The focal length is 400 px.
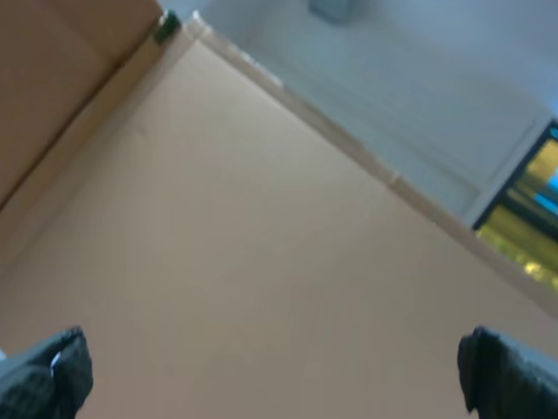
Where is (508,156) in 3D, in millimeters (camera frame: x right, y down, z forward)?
(1341, -311, 2271)

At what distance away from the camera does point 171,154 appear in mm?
766

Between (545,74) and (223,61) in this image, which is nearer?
(223,61)

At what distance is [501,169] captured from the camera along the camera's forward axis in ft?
7.430

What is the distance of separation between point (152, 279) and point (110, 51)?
1.340 feet

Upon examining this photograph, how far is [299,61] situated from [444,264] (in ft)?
7.074

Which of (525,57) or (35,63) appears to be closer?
(35,63)

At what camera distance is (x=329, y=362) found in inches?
26.65

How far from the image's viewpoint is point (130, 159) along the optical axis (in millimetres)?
772

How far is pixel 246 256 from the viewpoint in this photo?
28.41 inches

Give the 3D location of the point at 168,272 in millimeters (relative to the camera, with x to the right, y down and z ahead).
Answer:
(-205, 117, 730)

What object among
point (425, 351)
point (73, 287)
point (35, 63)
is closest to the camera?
point (35, 63)

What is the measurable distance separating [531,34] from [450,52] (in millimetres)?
495

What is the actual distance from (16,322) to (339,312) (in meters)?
0.605

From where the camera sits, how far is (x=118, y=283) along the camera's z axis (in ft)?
2.413

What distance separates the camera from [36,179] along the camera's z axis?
0.697 meters

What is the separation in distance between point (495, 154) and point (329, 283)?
202.8 centimetres

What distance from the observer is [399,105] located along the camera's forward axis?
241.6 cm

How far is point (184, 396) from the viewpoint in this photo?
2.263ft

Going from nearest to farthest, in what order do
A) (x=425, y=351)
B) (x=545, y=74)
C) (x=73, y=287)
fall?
(x=425, y=351)
(x=73, y=287)
(x=545, y=74)

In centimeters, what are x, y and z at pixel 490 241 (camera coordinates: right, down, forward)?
(120.0, 17.9, 221.2)

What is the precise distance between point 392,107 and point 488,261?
1916mm

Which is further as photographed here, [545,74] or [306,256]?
[545,74]
